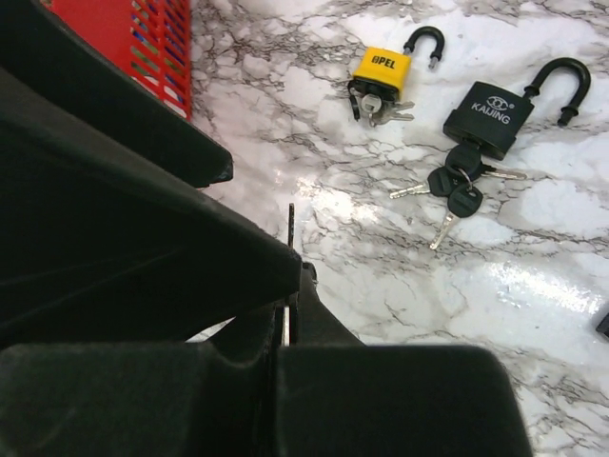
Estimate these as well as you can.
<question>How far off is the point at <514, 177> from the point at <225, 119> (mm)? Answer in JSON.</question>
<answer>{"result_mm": 301}</answer>
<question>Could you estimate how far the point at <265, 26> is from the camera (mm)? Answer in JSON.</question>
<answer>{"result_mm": 423}</answer>
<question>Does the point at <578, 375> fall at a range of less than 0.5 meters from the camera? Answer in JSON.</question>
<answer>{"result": true}</answer>
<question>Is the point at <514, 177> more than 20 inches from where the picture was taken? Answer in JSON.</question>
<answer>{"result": false}</answer>
